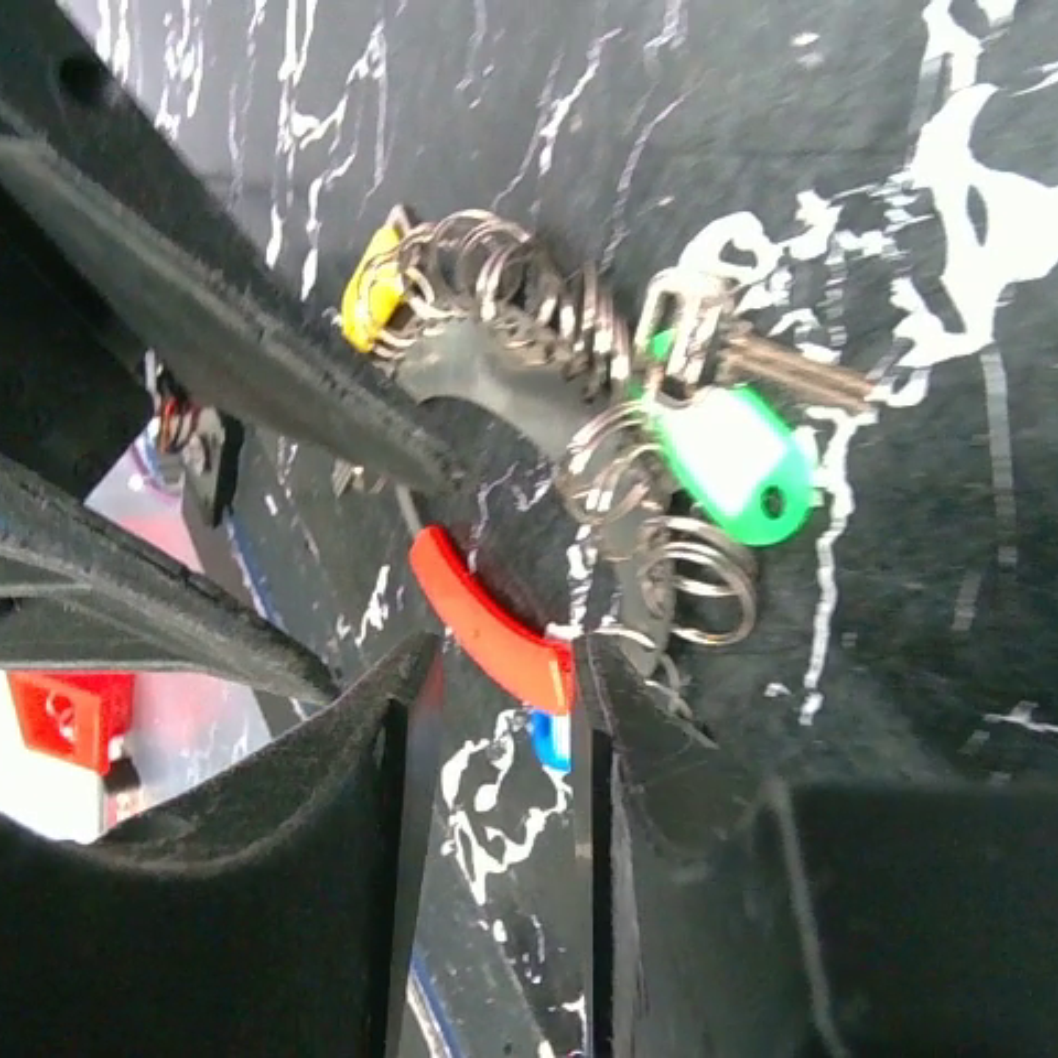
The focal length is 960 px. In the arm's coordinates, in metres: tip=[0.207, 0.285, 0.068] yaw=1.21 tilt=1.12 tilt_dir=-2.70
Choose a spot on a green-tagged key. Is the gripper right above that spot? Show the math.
Green-tagged key: pixel (739, 461)
Spot straight below the gripper: (742, 599)
Error right in the image ≈ 0.000 m
Error up in the image ≈ 0.027 m
Image right, in the arm's axes = (cos(yaw), sin(yaw)) = (cos(1.21), sin(1.21)) = (0.353, 0.936)
Image up, in the arm's axes = (-sin(yaw), cos(yaw)) = (-0.936, 0.353)
Move = error right · image right + error up · image up = 0.000 · (0.353, 0.936) + 0.027 · (-0.936, 0.353) = (-0.025, 0.010) m
New position = tip + move = (0.207, 0.285) + (-0.025, 0.010) = (0.182, 0.295) m
Distance to move = √((-0.025)² + 0.010²) = 0.027 m
Lined up (within 0.02 m)? 0.027 ≥ 0.02, so no
